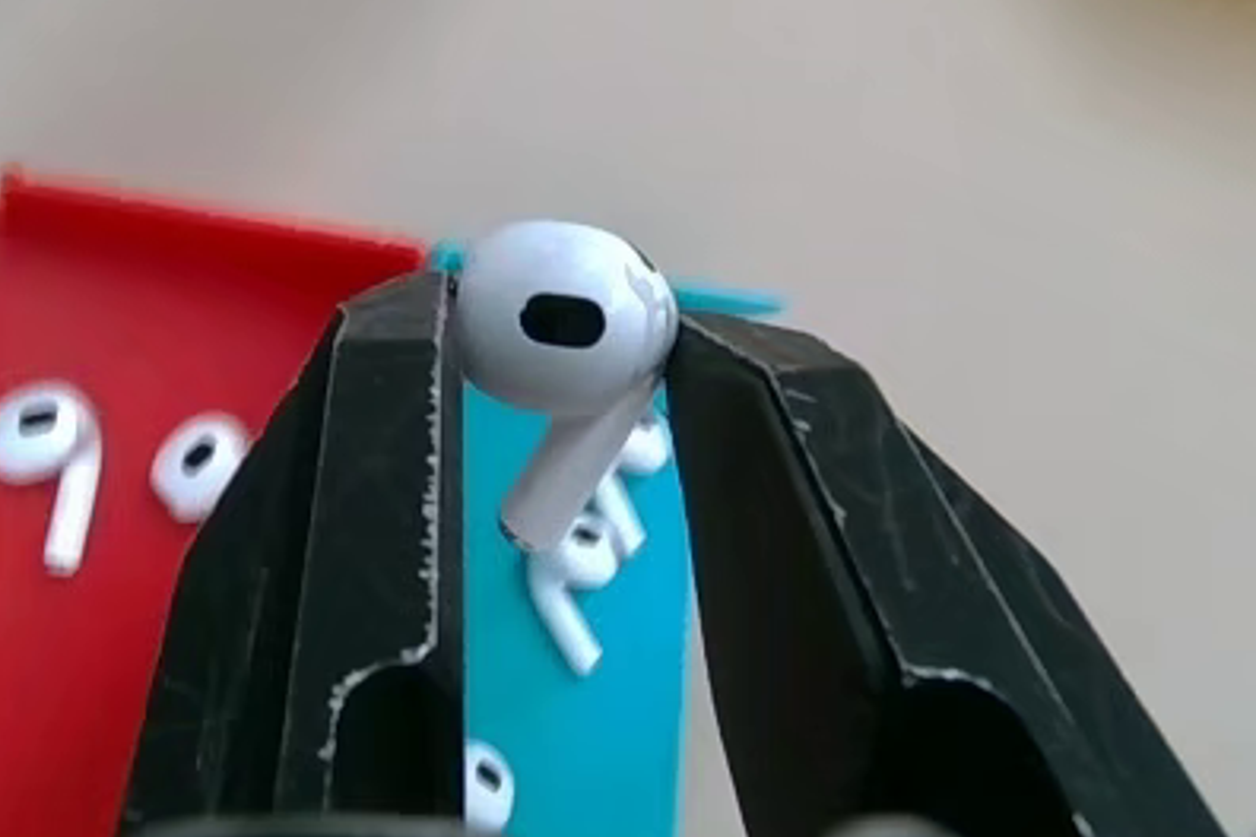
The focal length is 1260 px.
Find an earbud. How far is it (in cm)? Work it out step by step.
Location: (559, 318)
Endpoints: (496, 395), (668, 351)
Apparent span = sqrt((668 - 496)**2 + (395 - 351)**2) = 178 px
Physical span ~ 1.4 cm
Distance from the camera = focal length * physical span / apparent span = 1260 * 1.4 / 178 = 9.9 cm
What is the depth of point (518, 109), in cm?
26.1
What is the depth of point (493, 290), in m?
0.098
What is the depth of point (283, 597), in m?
0.063
